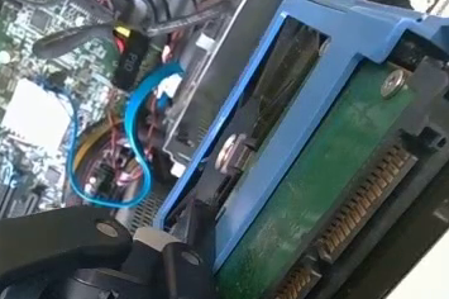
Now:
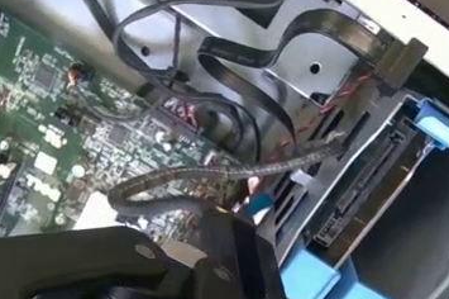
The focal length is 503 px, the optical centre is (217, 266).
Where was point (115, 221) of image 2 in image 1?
[44, 107]
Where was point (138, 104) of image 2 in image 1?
out of view
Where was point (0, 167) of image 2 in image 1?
out of view
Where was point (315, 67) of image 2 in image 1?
out of view
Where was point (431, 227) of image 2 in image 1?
hidden
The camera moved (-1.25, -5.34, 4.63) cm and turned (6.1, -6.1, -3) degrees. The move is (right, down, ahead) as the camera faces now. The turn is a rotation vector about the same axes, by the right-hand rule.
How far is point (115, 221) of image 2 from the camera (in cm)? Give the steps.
Same point in image 1: (44, 107)
Lens distortion: small
With the camera's turn undone = (44, 107) rotated by (-6.1, 6.1, 3) degrees = (112, 161)
Parallax in y = 161 - 221 = -60 px
Pixels from centre = 161 - 266 = -105 px
Depth = (focal length * move down - pixels from centre * move ahead) / parallax = (503 * (-5.34) - (-105) * 4.63) / (-60) = (-2686.02 - (-486.15)) / (-60) = -2199.87 / (-60) = 36.7 cm
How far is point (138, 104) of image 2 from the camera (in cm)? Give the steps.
Same point in image 1: out of view, so can't triangulate
Depth ~ 32.9 cm
